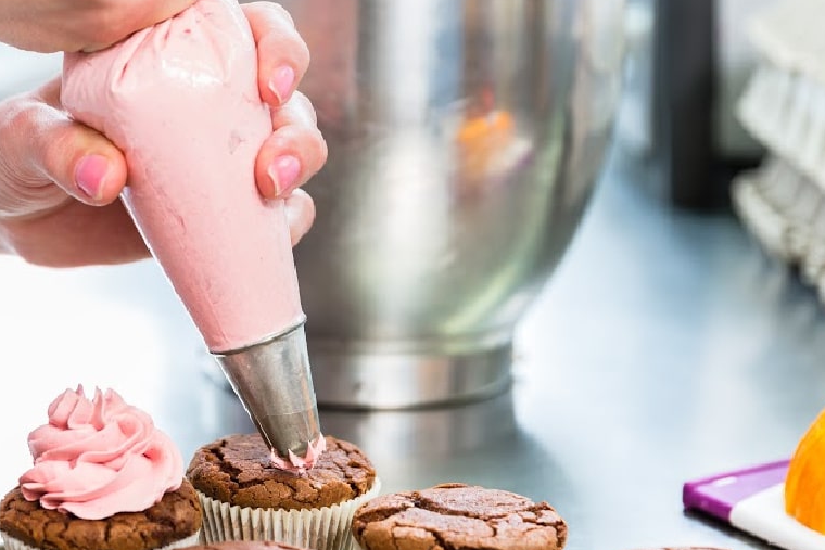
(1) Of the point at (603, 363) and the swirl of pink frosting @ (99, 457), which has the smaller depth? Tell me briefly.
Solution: The swirl of pink frosting @ (99, 457).
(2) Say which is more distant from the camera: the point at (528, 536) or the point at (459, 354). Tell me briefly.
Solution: The point at (459, 354), I'd say.
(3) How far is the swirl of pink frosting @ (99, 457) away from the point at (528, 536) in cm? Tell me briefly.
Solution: Close to 14.7 centimeters.
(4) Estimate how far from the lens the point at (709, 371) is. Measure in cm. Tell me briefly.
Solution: Close to 116.3 centimeters.
